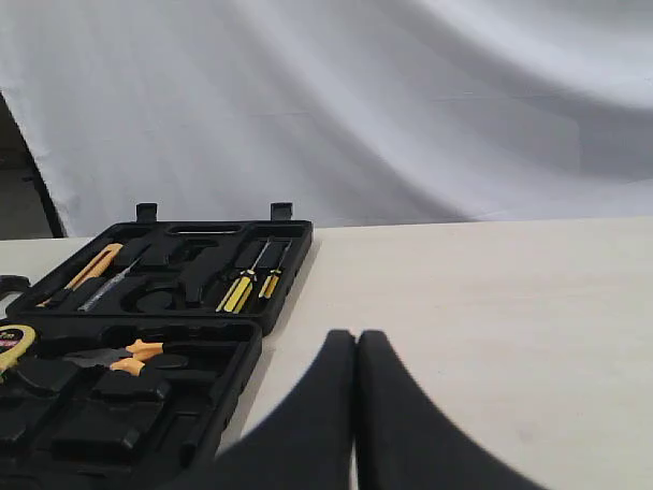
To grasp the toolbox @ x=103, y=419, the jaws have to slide left.
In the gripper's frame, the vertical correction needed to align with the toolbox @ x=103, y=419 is 7.3 inches down.
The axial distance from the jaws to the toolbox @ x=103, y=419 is 8.5 inches.
